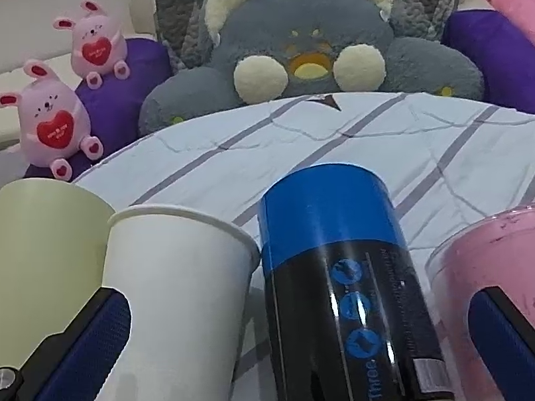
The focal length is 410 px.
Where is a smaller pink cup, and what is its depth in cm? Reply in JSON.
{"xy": [517, 250], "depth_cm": 13.4}
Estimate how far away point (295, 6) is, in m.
0.686
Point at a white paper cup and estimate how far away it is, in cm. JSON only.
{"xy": [181, 268], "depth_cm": 14.5}
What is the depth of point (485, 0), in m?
0.810
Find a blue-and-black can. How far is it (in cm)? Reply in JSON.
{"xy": [358, 366], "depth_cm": 11.5}
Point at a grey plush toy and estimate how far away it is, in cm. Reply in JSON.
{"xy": [274, 34], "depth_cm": 69.8}
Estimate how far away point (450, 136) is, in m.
0.269
